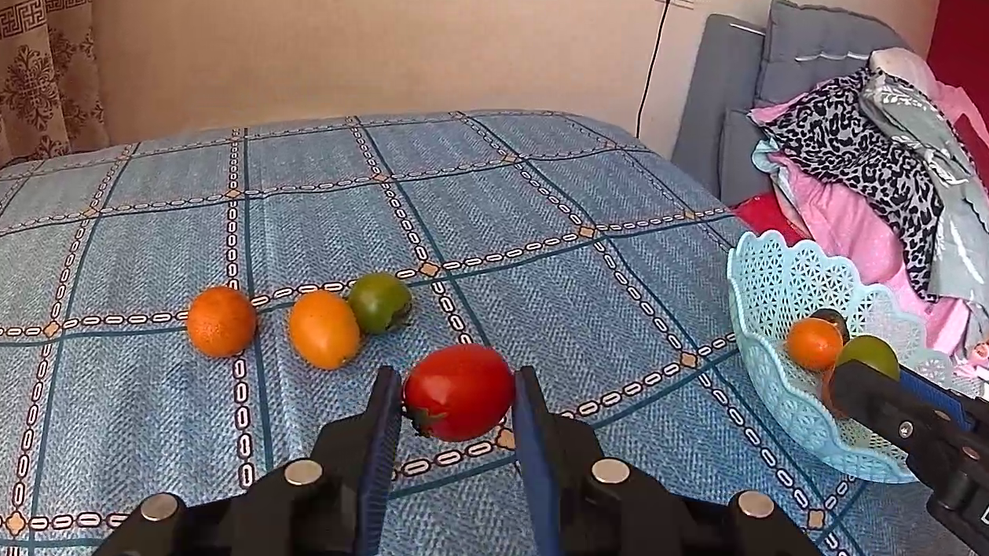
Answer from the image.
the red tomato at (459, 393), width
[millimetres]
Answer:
27 mm.
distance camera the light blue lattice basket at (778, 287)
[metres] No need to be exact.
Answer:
0.29 m.
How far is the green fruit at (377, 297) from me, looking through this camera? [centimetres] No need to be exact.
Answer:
25 cm.
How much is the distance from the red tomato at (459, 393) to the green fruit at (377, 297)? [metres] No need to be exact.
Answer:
0.15 m.
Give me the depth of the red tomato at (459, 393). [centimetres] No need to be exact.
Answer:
11 cm.
